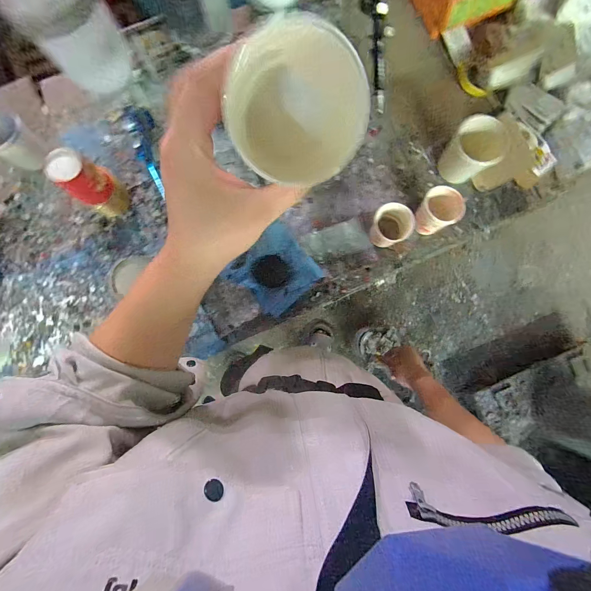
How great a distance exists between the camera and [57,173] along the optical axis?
0.433m

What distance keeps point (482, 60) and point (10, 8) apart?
2.504ft

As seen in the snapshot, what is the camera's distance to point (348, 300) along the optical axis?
1520mm

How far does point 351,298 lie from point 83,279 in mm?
1187

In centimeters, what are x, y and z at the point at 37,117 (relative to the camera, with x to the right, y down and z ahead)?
(-53.0, -36.4, 59.4)

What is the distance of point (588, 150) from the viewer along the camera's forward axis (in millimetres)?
545

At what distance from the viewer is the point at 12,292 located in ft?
1.830

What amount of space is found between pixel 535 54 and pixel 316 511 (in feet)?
2.715

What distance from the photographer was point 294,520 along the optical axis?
19.1cm

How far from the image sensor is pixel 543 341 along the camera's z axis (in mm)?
1571

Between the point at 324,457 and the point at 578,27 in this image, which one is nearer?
the point at 324,457

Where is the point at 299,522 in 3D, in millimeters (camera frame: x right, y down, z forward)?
(3, 149, 189)

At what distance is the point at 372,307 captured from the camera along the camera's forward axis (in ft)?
4.959

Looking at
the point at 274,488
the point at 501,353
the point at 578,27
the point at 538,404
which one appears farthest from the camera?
the point at 501,353

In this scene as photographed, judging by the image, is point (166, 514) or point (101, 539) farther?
point (166, 514)

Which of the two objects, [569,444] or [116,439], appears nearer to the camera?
[116,439]

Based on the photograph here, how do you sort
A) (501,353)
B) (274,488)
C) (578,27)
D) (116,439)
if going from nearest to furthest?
(274,488)
(116,439)
(578,27)
(501,353)

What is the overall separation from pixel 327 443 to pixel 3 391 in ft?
0.894

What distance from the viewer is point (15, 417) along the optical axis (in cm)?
23.5

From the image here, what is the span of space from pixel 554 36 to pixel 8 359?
119.3 cm

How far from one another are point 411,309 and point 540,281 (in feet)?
2.494

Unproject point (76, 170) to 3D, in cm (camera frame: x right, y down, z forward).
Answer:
(-33.2, -19.0, 44.0)

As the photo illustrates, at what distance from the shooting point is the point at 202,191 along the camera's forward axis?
201 mm
